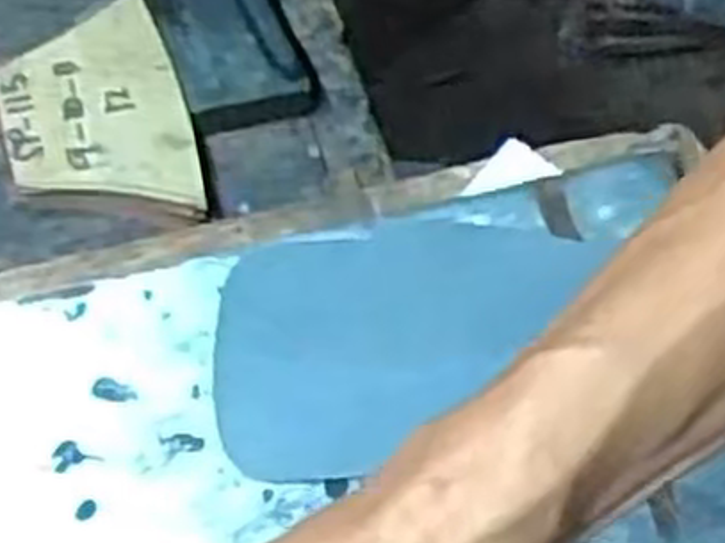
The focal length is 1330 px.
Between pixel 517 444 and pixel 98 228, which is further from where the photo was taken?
pixel 98 228

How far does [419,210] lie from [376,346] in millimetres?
59

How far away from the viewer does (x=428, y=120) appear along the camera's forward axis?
1862 millimetres

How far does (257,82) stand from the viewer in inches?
21.99

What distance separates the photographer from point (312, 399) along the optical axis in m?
0.45

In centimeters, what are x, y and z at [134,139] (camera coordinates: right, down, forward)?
(-9.2, -5.3, 54.1)

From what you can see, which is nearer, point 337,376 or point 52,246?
point 337,376

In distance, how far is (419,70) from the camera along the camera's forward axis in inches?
72.19

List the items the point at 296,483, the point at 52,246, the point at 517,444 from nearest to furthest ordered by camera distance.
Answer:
the point at 517,444 → the point at 296,483 → the point at 52,246

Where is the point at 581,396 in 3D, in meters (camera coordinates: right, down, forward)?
(0.051, 0.029, 0.304)

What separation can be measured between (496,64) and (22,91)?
1.32m

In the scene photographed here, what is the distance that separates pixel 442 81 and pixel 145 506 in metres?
1.46

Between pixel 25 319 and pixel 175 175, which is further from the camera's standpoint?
pixel 175 175

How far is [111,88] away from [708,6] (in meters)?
1.21

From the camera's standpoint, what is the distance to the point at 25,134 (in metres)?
0.54

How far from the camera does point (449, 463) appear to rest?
311 mm

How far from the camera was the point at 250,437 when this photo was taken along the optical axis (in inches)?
17.55

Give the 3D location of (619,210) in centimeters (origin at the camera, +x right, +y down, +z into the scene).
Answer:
(9.3, -2.2, 47.9)

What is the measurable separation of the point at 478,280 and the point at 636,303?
6.18 inches

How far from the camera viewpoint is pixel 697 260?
0.31 m

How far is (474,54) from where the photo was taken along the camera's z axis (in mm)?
1810

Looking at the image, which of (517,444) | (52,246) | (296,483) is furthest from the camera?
(52,246)

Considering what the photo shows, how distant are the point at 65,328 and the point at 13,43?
17.7 cm
